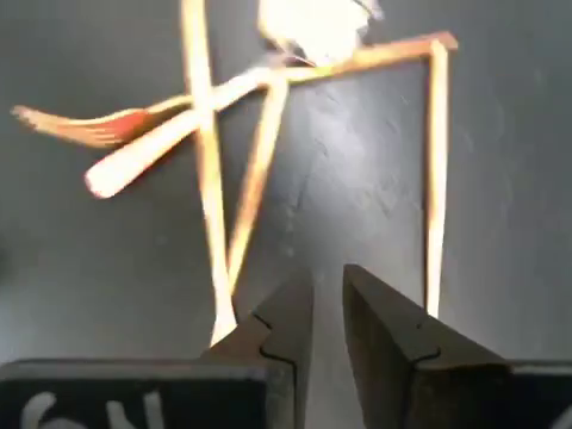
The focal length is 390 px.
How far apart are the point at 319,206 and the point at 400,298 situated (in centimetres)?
12.3

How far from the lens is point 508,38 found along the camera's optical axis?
20.6cm

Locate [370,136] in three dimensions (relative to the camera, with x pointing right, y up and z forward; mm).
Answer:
(44, 41, 203)

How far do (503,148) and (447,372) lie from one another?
0.633 ft

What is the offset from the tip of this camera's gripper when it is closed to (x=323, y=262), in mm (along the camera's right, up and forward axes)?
(9, -7, 97)

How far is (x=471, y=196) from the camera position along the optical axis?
0.210m

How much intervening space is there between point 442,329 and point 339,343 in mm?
150

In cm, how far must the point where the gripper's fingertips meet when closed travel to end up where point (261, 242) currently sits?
9.7

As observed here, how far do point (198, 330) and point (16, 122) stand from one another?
137 mm

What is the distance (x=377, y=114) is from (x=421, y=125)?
25mm

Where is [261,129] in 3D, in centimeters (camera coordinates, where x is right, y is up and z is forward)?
(-1.2, 4.3, 19.8)

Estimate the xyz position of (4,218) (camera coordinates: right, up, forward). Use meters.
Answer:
(-0.140, -0.002, 0.191)

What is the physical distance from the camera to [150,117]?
19.0 centimetres

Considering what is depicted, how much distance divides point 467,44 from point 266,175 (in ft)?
0.420

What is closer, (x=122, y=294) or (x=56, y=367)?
(x=56, y=367)

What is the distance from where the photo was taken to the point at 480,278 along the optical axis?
0.702 ft

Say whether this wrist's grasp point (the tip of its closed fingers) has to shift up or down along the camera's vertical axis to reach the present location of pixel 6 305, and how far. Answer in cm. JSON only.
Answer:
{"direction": "down", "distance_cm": 2.7}

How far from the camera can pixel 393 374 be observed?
0.067 m

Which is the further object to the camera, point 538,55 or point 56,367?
point 538,55

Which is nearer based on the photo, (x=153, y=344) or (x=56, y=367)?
(x=56, y=367)

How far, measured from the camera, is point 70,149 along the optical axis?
191 millimetres

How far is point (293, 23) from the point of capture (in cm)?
19.2

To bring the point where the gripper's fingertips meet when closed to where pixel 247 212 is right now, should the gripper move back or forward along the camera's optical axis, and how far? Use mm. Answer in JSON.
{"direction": "forward", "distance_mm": 92}

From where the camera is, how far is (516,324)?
21.8cm

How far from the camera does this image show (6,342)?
0.196 metres
